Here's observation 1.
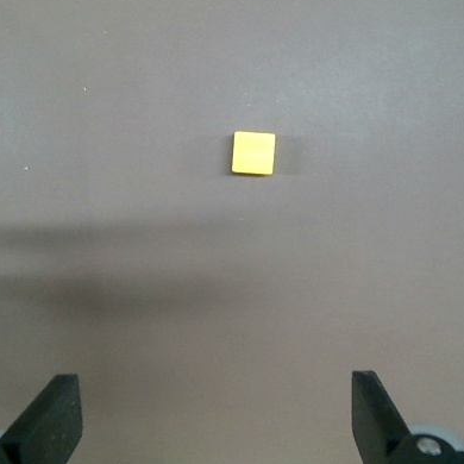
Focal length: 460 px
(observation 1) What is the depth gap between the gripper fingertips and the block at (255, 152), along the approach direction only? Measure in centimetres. 41.5
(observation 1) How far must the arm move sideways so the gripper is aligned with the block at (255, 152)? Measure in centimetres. right 2.5
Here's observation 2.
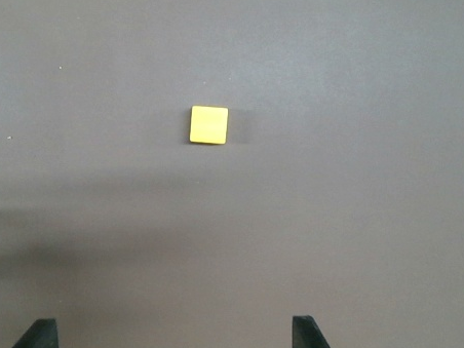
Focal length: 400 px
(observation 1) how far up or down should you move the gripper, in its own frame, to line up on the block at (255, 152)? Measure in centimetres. up 8.5
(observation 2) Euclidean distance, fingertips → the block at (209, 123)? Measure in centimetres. 41.7
